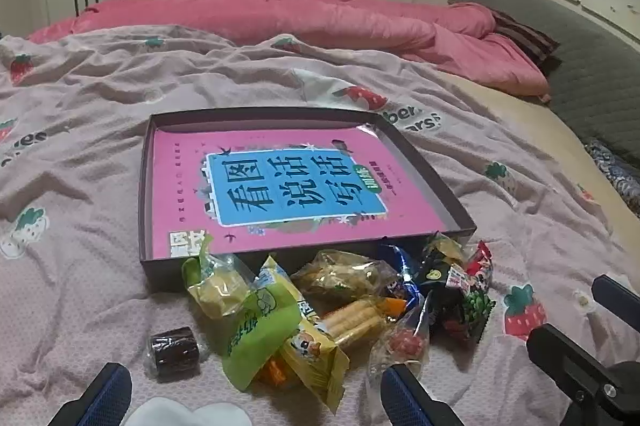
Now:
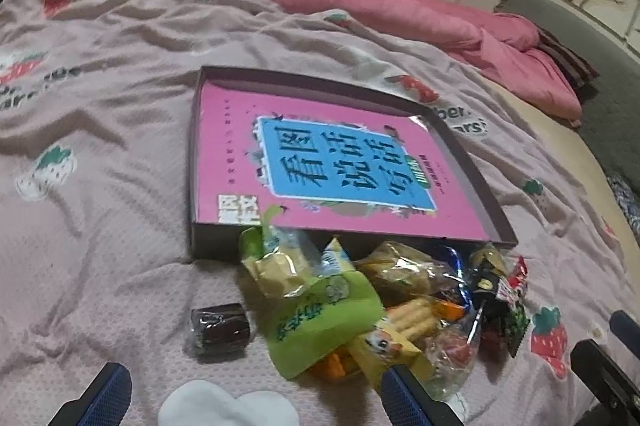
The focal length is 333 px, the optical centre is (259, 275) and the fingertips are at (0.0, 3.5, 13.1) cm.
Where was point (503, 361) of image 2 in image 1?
[472, 347]
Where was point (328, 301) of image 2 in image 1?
[261, 314]
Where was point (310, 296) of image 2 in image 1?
[248, 311]
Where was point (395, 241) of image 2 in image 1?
[334, 249]
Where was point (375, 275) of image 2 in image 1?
[312, 284]
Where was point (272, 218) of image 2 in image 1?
[208, 247]
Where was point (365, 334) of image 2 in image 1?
[290, 338]
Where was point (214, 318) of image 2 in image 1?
[163, 341]
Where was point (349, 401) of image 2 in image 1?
[302, 406]
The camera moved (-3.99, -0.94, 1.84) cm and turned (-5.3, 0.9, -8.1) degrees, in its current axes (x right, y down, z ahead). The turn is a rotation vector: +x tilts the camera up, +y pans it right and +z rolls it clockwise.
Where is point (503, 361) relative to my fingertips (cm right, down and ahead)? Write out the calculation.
Same point in image 1: (472, 347)
Lens distortion: too large to triangulate
Depth: about 21.2 cm
Right of the camera: about 19.9 cm
Down from the camera: about 7.0 cm
From the fingertips = (right, down, depth) - fingertips = (19.9, 7.0, 21.2) - (0.0, 3.5, 13.1) = (19.9, 3.5, 8.1) cm
Between the fingers? no
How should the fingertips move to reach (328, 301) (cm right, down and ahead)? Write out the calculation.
Same point in image 1: (261, 314)
Lens distortion: small
Without the rotation = (261, 314) rotated by (5.3, -0.9, 8.1) degrees = (252, 283)
Disparity in x = 252 - 328 = -76 px
Pixels from centre = 252 - 259 = -7 px
Depth = (focal length * move right - pixels from centre * move ahead) / disparity = (333 * (-3.99) - (-7) * 1.84) / (-76) = (-1328.67 - (-12.88)) / (-76) = -1315.79 / (-76) = 17.3 cm
Right of the camera = (x - centre x) * depth / focal length = (328 - 259) * 17.3 / 333 = 3.6 cm
Down from the camera = (y - centre y) * depth / focal length = (301 - 275) * 17.3 / 333 = 1.4 cm
From the fingertips = (right, down, depth) - fingertips = (3.6, 1.4, 17.3) - (0.0, 3.5, 13.1) = (3.6, -2.1, 4.2) cm
Between the fingers? no
